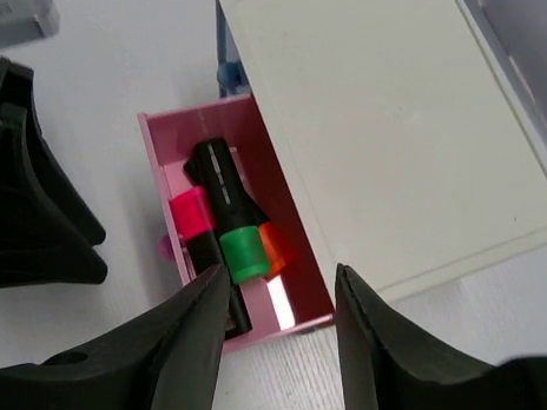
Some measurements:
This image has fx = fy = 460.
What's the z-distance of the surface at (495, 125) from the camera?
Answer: 30 cm
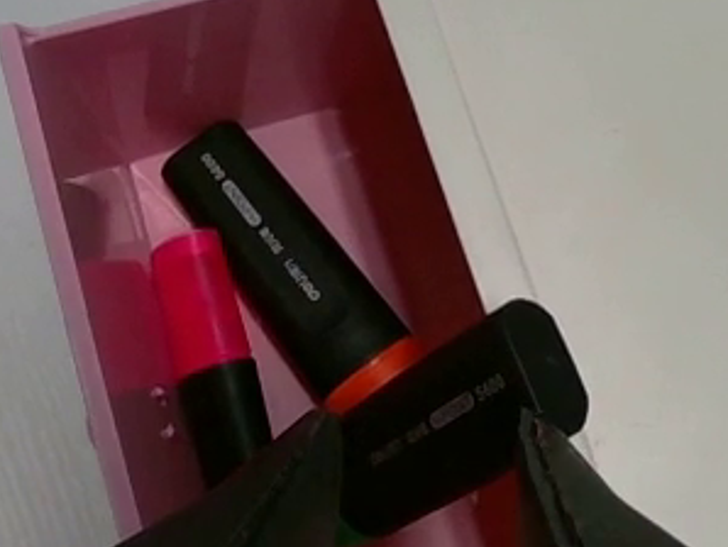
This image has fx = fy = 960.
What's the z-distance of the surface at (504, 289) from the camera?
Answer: 17 cm
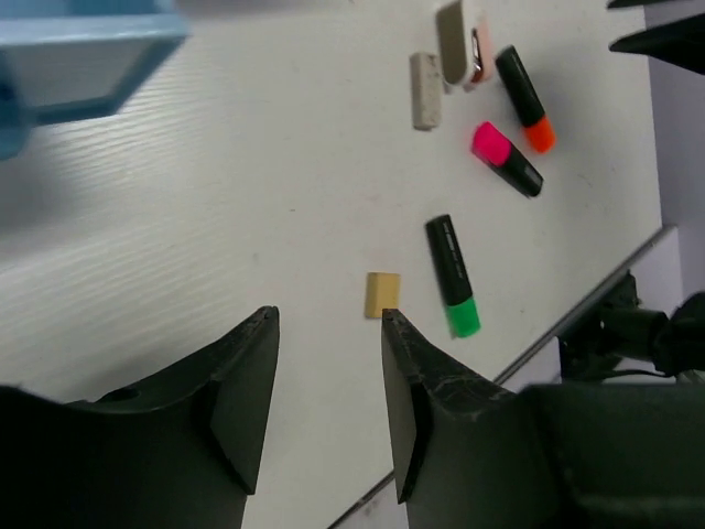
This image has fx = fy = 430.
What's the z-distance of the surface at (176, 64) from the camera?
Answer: 23 cm
